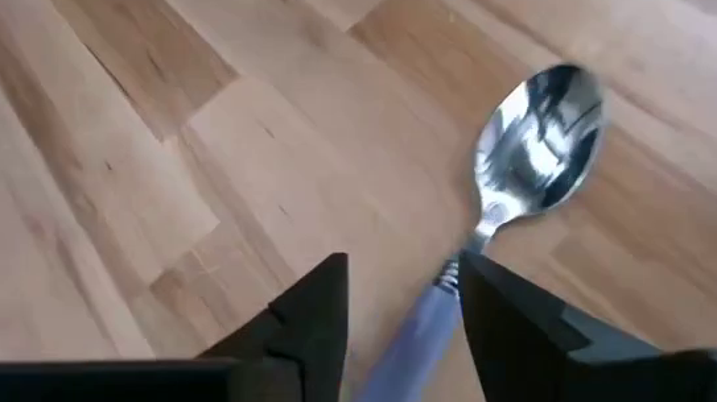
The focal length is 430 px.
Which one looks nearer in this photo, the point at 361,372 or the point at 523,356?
the point at 523,356

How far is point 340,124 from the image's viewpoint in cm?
16.4

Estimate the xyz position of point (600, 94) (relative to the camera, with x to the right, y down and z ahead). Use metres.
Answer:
(0.080, -0.035, 0.138)

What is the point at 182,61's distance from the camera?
7.60 inches

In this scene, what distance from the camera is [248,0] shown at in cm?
19.8

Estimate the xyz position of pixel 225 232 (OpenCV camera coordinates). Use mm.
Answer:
(-49, 12, 158)

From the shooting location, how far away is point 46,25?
0.727 ft

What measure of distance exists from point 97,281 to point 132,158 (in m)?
0.05

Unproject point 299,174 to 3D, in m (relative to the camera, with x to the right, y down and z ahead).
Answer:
(-0.022, -0.010, 0.160)

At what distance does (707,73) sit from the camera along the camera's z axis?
14.1 cm

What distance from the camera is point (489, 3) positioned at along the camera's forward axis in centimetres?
17.0

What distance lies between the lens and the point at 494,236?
0.14 metres

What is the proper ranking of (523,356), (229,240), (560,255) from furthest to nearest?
(229,240) → (560,255) → (523,356)

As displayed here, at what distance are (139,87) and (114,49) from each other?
0.103 ft

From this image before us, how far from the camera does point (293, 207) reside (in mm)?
156

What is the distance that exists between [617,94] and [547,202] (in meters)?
0.05

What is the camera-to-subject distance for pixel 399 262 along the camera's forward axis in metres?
0.14

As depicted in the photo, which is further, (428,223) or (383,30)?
(383,30)

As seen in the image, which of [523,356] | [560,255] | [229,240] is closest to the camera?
[523,356]

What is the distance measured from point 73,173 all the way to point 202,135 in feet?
0.20

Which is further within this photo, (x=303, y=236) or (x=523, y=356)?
(x=303, y=236)

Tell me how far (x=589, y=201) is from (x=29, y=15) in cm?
28.3

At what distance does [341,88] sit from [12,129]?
6.22 inches
